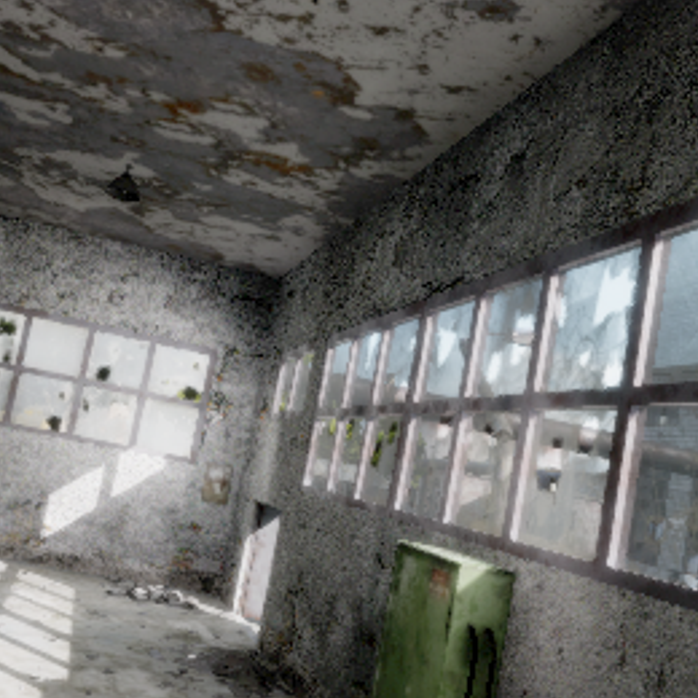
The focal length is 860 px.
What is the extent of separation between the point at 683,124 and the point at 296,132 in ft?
17.6

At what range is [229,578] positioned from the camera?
1698 cm

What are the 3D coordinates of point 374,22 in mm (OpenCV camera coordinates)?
(165, -2873, 7729)

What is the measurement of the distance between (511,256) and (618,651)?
375cm

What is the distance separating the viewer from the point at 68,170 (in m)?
13.4

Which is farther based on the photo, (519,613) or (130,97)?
(130,97)

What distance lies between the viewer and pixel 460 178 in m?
9.72

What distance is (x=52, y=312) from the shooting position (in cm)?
1724

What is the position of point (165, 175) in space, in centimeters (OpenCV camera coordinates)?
(-288, -264, 1289)

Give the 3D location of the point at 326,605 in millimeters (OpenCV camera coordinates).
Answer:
(-361, 3251, 10881)

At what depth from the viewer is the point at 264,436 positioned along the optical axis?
1671cm

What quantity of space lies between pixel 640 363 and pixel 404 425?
13.4 ft

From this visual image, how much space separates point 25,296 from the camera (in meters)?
17.1

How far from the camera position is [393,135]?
1014 centimetres

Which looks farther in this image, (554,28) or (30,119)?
(30,119)

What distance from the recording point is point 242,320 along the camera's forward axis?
60.6 ft

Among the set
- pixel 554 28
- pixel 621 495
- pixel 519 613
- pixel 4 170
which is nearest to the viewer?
pixel 621 495

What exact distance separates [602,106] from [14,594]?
11.5 metres

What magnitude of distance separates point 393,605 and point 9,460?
38.3ft

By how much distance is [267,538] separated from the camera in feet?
53.5

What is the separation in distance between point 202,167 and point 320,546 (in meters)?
5.60

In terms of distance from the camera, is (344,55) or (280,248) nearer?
(344,55)

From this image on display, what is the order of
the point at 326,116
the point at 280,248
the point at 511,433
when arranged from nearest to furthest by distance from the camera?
the point at 326,116
the point at 280,248
the point at 511,433
